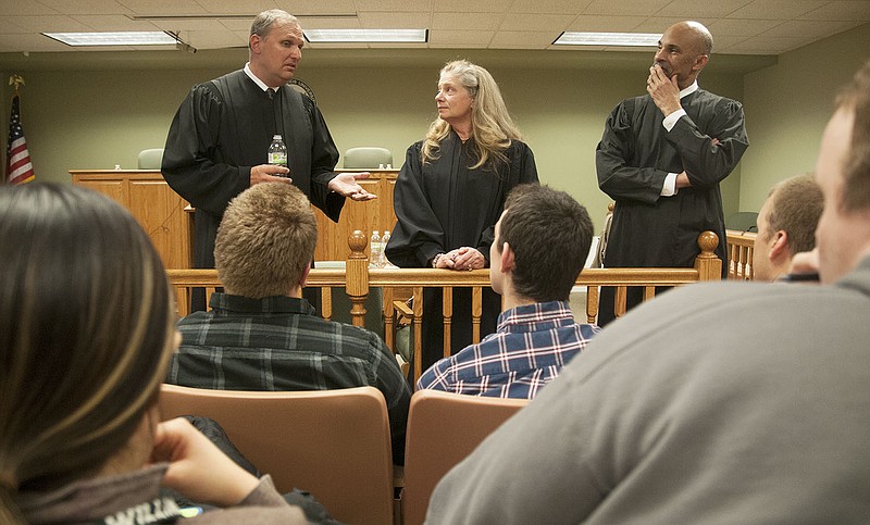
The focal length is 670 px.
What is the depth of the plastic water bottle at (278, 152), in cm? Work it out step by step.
Edge pixels: (277, 134), (277, 165)
Physical size ≈ 13.7 cm
Size in pixels = 165 − 134 = 31 px
Distance = focal length × physical size ÷ size in pixels = 670 × 13.7 ÷ 31 = 296.1 cm
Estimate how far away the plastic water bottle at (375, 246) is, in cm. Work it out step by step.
Edge pixels: (375, 230), (375, 268)
Physical size ≈ 30.2 cm
Size in pixels = 268 − 230 = 38 px
Distance = focal length × physical size ÷ size in pixels = 670 × 30.2 ÷ 38 = 532.5 cm
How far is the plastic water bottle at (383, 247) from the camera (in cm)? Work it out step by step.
Edge pixels: (385, 230), (384, 267)
Physical size ≈ 27.1 cm
Size in pixels = √((385 − 384)² + (267 − 230)²) = 37 px
Distance = focal length × physical size ÷ size in pixels = 670 × 27.1 ÷ 37 = 490.7 cm
